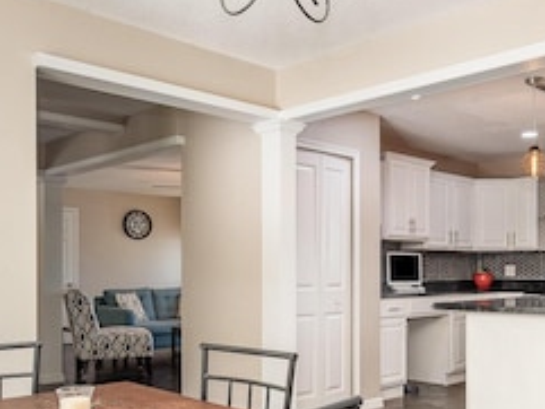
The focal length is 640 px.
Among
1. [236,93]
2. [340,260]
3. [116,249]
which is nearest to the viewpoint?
[236,93]

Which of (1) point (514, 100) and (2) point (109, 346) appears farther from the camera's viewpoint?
(2) point (109, 346)

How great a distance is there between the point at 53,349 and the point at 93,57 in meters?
3.95

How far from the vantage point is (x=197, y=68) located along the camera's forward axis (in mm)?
3921

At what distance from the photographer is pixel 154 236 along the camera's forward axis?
11408mm

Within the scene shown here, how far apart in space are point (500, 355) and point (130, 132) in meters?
3.79

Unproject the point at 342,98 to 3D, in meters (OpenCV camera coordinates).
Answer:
(0.44, -0.61, 3.78)

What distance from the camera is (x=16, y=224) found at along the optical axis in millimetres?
3196

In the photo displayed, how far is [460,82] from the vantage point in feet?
10.6

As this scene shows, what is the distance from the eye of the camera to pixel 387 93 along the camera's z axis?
3.52 metres

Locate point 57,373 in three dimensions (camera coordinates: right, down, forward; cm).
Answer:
(-197, 163, 638)

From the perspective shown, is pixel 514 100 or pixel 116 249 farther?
pixel 116 249

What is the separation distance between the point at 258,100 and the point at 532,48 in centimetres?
184

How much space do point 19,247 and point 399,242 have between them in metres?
3.95

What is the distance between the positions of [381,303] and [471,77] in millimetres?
2650

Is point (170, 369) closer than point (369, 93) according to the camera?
No

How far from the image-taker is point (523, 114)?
515 centimetres

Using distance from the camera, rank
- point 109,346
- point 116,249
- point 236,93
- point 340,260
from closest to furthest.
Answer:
point 236,93 → point 340,260 → point 109,346 → point 116,249

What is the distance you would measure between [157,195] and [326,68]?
7871 millimetres

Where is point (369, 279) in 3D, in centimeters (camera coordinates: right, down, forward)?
(82, 61, 511)

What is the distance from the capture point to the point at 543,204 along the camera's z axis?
6634 mm

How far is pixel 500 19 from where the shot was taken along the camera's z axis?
301 centimetres

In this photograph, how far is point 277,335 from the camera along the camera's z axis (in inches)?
163
